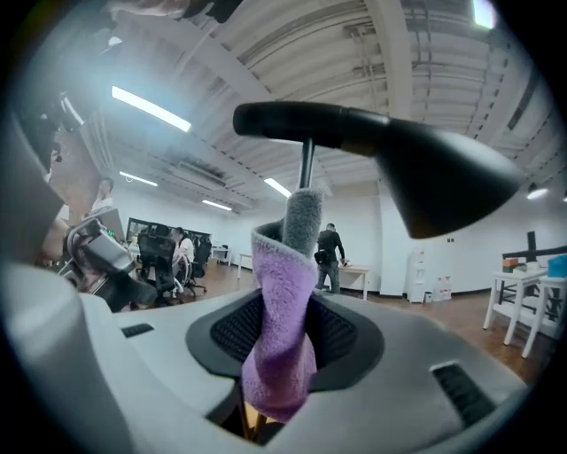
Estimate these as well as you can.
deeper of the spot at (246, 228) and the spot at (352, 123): spot at (246, 228)
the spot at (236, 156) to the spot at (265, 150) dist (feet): 2.4
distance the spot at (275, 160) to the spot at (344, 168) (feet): 5.2
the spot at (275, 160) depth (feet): 9.3
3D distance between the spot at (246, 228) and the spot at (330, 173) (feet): 12.5
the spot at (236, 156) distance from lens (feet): 9.1
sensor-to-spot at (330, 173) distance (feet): 10.2
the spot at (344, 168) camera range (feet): 9.3
